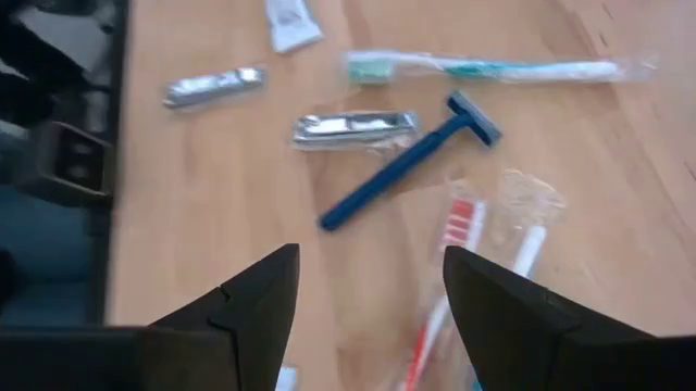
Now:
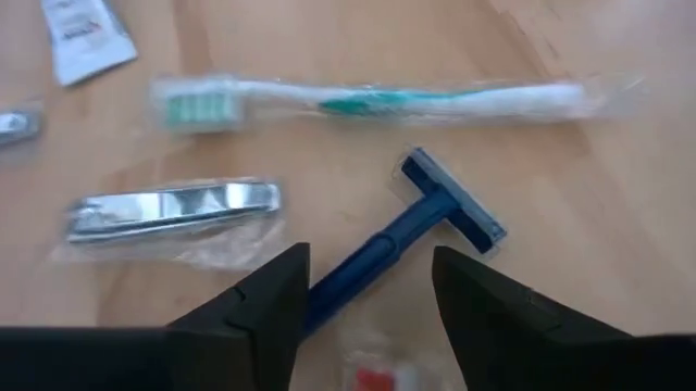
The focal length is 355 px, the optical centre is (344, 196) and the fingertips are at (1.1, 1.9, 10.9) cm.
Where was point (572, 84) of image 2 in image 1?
[610, 61]
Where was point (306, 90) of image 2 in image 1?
[437, 60]
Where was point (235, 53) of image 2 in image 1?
[386, 36]
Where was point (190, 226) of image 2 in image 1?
[367, 134]
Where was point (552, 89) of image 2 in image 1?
[595, 64]
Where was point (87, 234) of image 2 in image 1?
[310, 135]
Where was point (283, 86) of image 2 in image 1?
[422, 57]
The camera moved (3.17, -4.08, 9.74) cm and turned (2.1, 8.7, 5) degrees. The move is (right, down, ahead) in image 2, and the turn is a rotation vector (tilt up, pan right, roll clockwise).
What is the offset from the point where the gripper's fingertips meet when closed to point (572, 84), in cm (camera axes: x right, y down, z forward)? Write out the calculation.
In image 1: (610, 61)
Lens distortion: small
Corrected for the turn = (610, 61) rotated by (-2.1, -8.7, -5) degrees = (521, 69)
Parallax in x = 521 - 572 = -51 px
Pixels from centre = 521 - 344 = 177 px
Depth = (focal length × move right - pixels from centre × move ahead) / parallax = (355 × 3.17 - 177 × 9.74) / (-51) = (1125.35 - 1723.98) / (-51) = -598.63 / (-51) = 11.7 cm
Right of the camera = (x - centre x) × depth / focal length = (572 - 344) × 11.7 / 355 = 7.5 cm
Down from the camera = (y - centre y) × depth / focal length = (84 - 196) × 11.7 / 355 = -3.7 cm
Offset = (right, down, depth) - fingertips = (7.5, -3.7, 11.7) - (1.1, 1.9, 10.9) = (6.4, -5.6, 0.8) cm
Between the fingers? no
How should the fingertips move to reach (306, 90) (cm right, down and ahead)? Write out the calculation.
In image 1: (437, 60)
Lens distortion: small
Corrected for the turn = (437, 60) rotated by (-2.1, -8.7, -5) degrees = (369, 73)
Parallax in x = 369 - 306 = 63 px
Pixels from centre = 369 - 344 = 25 px
Depth = (focal length × move right - pixels from centre × move ahead) / parallax = (355 × 3.17 - 25 × 9.74) / 63 = (1125.35 - 243.5) / 63 = 881.85 / 63 = 14.0 cm
Right of the camera = (x - centre x) × depth / focal length = (306 - 344) × 14.0 / 355 = -1.5 cm
Down from the camera = (y - centre y) × depth / focal length = (90 - 196) × 14.0 / 355 = -4.2 cm
Offset = (right, down, depth) - fingertips = (-1.5, -4.2, 14.0) - (1.1, 1.9, 10.9) = (-2.6, -6.1, 3.1) cm
Between the fingers? no
